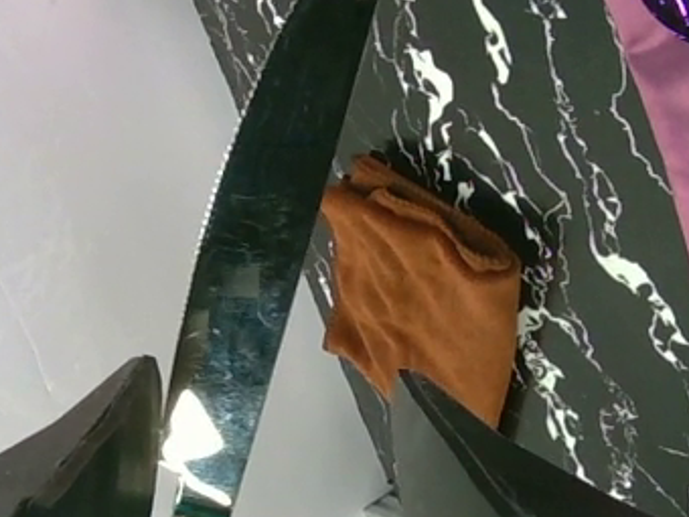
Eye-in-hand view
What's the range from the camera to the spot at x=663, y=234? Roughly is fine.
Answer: Measured from the camera, the spot at x=663, y=234 is 35 centimeters away.
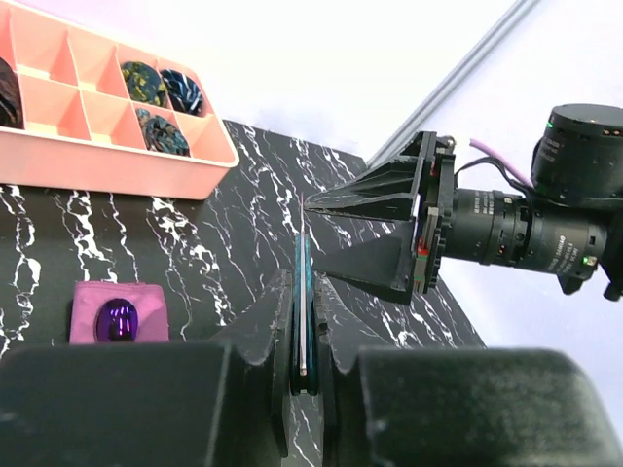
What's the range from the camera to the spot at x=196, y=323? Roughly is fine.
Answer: Measured from the camera, the spot at x=196, y=323 is 43 centimeters away.
